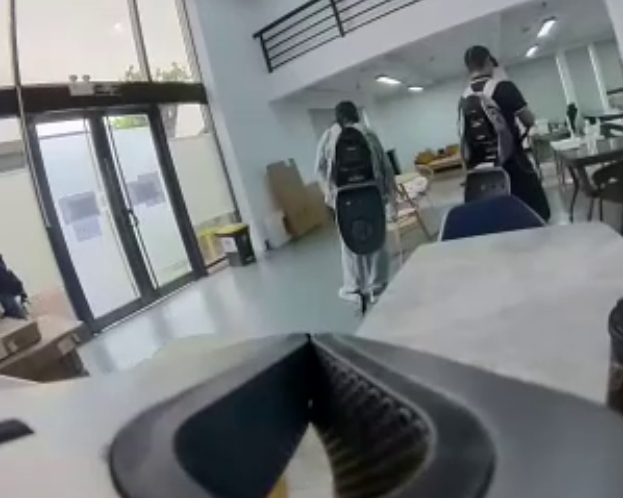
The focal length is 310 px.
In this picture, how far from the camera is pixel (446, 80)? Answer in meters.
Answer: 5.354
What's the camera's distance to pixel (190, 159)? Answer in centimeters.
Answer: 399.3
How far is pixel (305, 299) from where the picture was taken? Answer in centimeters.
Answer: 293.7
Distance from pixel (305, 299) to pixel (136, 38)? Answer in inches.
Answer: 152.1
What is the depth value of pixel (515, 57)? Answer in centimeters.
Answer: 464.6
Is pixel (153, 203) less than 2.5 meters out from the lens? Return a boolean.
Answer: false
